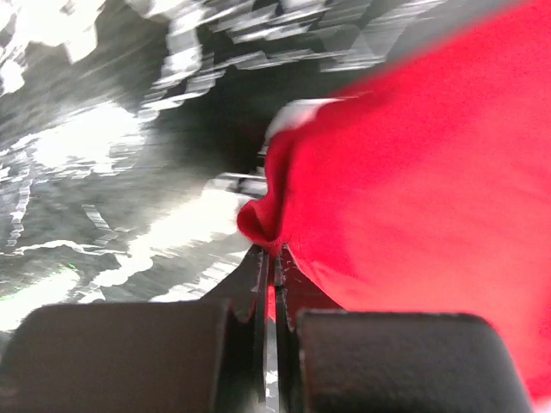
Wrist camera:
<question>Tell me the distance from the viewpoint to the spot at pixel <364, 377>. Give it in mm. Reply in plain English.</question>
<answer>The distance between the camera and the spot at pixel <364, 377> comes out to 31 millimetres.</answer>
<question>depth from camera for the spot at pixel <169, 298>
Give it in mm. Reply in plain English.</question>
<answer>The spot at pixel <169, 298> has a depth from the camera of 184 millimetres.</answer>
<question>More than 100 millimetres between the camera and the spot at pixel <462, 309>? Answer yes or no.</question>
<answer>yes</answer>
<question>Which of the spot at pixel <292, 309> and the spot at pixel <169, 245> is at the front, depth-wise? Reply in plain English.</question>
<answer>Between the spot at pixel <169, 245> and the spot at pixel <292, 309>, the nearer to the camera turns out to be the spot at pixel <292, 309>.</answer>
